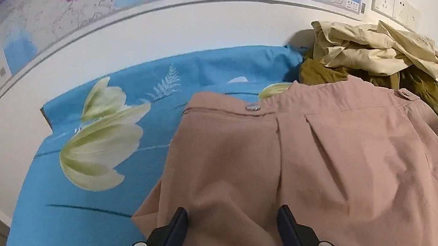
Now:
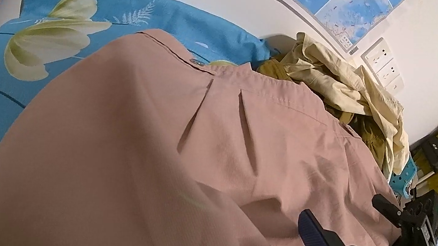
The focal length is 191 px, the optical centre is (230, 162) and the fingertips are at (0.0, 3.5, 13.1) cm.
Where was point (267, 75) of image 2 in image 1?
[314, 82]
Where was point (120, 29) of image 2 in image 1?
[161, 104]
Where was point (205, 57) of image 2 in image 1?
[252, 92]
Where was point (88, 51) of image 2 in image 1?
[147, 138]
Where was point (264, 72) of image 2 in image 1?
[308, 78]
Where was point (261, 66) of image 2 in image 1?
[301, 72]
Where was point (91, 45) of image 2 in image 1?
[146, 131]
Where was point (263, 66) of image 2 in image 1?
[303, 72]
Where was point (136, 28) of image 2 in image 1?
[175, 95]
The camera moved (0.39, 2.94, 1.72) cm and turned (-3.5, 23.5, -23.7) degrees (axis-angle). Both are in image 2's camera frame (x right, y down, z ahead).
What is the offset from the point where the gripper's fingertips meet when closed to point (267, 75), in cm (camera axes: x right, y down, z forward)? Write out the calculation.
Same point in image 1: (314, 82)
Lens distortion: too large to triangulate
Estimated depth: about 28.6 cm
Right of the camera: about 6.0 cm
Down from the camera: about -14.4 cm
Offset = (right, down, depth) - fingertips = (6.0, -14.4, 28.6) - (0.0, 3.5, 13.1) = (6.0, -17.9, 15.5) cm
Between the fingers? no
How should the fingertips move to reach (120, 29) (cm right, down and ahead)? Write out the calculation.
Same point in image 1: (161, 104)
Lens distortion: too large to triangulate
Estimated depth: about 17.7 cm
Right of the camera: about -14.8 cm
Down from the camera: about -18.0 cm
Offset = (right, down, depth) - fingertips = (-14.8, -18.0, 17.7) - (0.0, 3.5, 13.1) = (-14.8, -21.5, 4.6) cm
Between the fingers? no
